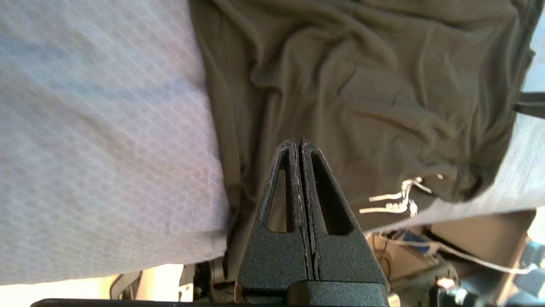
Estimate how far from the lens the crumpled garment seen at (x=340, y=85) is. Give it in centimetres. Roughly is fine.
24 cm.
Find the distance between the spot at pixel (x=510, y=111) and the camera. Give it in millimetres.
390 mm.
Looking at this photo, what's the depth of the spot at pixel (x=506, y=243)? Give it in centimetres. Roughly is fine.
109 cm.
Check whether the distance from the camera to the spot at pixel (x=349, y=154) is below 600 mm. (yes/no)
Yes.
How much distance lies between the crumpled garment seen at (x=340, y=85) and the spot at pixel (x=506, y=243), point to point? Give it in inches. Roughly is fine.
51 in.
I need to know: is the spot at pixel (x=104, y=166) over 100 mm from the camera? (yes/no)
Yes.
